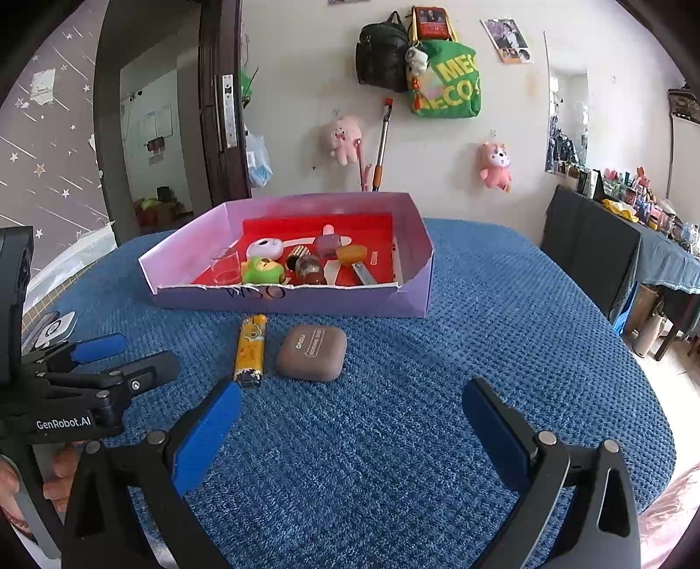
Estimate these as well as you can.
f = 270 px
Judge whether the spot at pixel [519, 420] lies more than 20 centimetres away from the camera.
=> no
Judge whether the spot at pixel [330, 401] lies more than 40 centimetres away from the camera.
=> no
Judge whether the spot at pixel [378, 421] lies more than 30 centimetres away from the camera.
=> no
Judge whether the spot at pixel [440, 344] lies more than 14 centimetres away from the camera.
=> yes
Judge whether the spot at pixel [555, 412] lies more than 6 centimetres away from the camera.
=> yes
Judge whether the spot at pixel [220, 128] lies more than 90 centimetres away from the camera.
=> no
